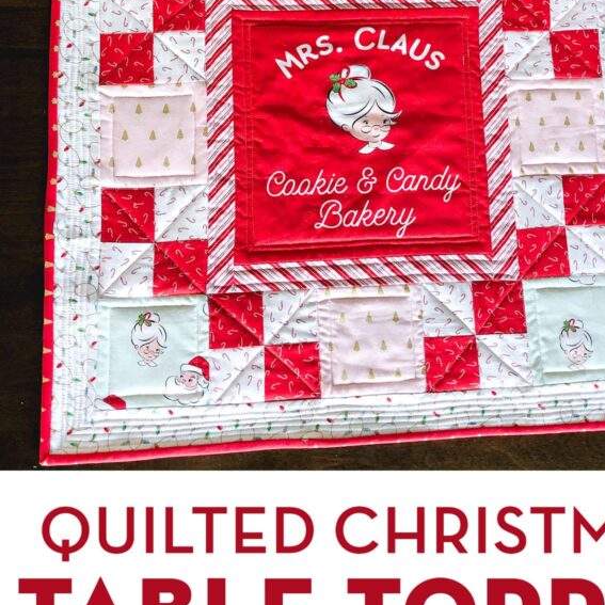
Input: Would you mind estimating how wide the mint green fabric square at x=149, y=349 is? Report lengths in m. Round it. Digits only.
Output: 0.1
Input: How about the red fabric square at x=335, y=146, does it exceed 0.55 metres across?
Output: no
